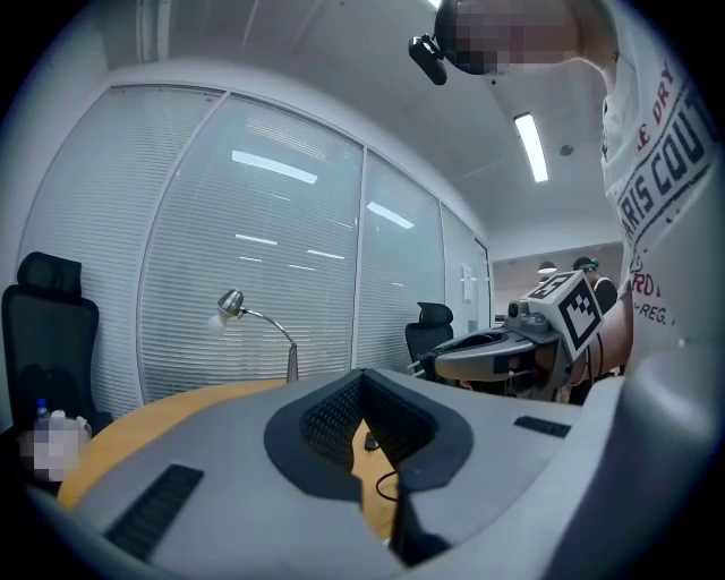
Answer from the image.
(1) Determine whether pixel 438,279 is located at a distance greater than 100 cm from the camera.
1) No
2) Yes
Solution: 2
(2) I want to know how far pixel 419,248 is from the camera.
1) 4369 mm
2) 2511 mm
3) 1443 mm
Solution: 3
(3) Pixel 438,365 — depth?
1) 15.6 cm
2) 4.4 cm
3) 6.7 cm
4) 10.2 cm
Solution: 1
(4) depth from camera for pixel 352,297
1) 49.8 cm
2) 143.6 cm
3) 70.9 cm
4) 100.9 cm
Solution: 4
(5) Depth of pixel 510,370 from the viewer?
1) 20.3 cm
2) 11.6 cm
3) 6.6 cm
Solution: 2
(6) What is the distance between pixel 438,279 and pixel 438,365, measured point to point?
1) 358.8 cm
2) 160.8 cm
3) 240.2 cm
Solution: 2
